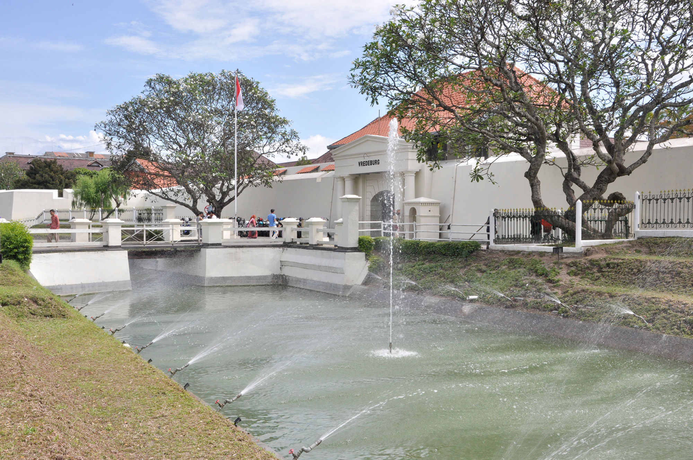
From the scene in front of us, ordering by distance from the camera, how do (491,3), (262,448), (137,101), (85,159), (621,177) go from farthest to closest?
(85,159) > (137,101) > (621,177) > (491,3) > (262,448)

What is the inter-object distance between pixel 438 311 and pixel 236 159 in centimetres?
1615

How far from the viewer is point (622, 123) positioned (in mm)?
15438

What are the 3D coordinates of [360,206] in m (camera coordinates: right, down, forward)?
(0.76, -1.27, 29.98)

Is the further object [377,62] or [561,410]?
[377,62]

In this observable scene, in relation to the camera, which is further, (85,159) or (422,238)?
(85,159)

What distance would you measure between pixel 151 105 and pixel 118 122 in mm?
2506

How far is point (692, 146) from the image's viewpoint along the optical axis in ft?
56.7

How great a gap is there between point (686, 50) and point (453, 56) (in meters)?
6.23

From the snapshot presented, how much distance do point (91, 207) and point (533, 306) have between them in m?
37.7

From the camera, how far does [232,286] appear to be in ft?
68.9

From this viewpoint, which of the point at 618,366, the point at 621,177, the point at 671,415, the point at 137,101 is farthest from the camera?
the point at 137,101

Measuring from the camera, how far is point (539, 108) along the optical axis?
1739cm

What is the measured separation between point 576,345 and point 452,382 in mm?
3851

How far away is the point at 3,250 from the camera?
16578 mm

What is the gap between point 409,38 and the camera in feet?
54.1

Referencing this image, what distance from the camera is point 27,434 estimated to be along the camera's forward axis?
435 cm

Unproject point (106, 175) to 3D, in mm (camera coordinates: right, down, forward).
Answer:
(-18824, -4308, 43156)

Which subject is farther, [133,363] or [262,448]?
[133,363]

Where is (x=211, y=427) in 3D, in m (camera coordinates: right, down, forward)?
(-1.35, 1.97, 5.48)

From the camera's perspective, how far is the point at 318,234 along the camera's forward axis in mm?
21719

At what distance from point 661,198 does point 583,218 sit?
7.23 ft

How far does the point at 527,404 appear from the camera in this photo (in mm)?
7531
